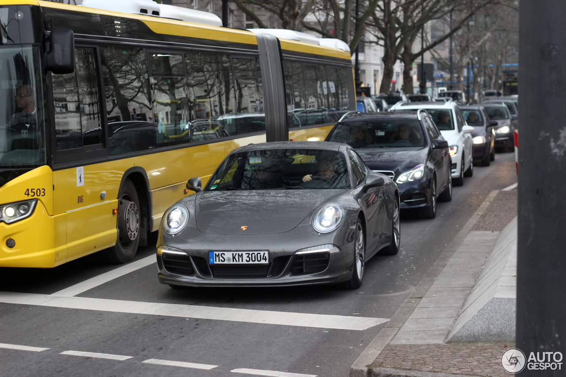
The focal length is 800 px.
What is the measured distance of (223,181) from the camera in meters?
8.09

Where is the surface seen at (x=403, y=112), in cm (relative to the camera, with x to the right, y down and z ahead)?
(198, -125, 1311)

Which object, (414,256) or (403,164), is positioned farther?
(403,164)

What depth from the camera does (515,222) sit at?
386 inches

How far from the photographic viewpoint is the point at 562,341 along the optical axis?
11.0 feet

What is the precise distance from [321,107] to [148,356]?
12908 millimetres

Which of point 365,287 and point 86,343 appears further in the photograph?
point 365,287

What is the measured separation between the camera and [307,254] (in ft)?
22.3

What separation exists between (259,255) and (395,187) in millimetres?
3210

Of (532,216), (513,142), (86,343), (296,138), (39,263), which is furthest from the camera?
(513,142)

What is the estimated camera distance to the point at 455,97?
58.4 metres

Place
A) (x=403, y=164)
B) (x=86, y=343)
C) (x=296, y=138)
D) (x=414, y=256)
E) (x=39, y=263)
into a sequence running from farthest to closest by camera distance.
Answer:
(x=296, y=138) > (x=403, y=164) > (x=414, y=256) > (x=39, y=263) > (x=86, y=343)

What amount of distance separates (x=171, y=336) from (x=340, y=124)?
7.66m

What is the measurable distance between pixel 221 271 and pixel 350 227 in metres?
1.22

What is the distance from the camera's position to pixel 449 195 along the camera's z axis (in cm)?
1429

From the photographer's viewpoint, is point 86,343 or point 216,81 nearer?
point 86,343

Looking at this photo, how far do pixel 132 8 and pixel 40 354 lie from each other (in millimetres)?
5735

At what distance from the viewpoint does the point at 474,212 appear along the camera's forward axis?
12.8 m

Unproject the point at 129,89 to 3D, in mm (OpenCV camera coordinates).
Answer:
(-1774, -1144, 9234)

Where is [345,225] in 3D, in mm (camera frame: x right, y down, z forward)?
(553, 325, 7070)

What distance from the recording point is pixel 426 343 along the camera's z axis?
17.2 feet

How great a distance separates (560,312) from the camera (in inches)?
132

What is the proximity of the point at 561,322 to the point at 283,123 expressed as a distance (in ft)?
39.0
